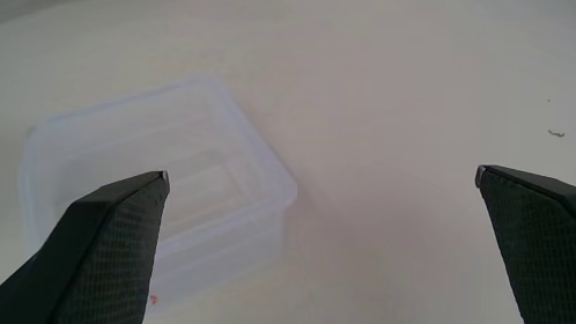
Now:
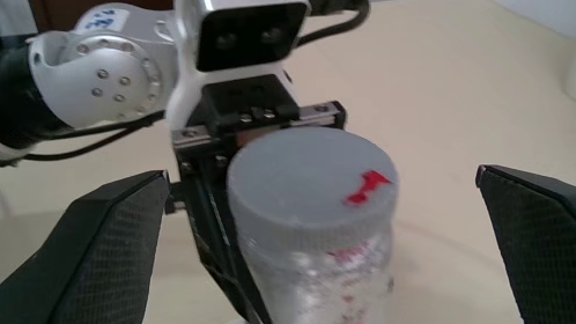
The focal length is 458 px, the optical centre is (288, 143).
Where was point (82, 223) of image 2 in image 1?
on the gripper
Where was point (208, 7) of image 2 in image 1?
out of view
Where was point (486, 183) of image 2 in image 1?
on the gripper
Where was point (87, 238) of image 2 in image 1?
on the gripper
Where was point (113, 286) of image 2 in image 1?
on the gripper
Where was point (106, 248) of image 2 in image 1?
on the gripper
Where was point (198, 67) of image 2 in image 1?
out of view
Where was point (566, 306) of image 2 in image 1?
on the gripper
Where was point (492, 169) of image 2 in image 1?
on the gripper
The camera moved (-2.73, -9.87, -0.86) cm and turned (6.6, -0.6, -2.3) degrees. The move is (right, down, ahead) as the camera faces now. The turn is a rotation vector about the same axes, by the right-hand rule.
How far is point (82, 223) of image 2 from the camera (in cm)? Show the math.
Same point in image 1: it moves with the camera, so can't triangulate
Depth by eye: about 7.1 cm
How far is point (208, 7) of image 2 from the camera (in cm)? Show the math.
Same point in image 1: out of view, so can't triangulate
Depth by eye: about 15.3 cm
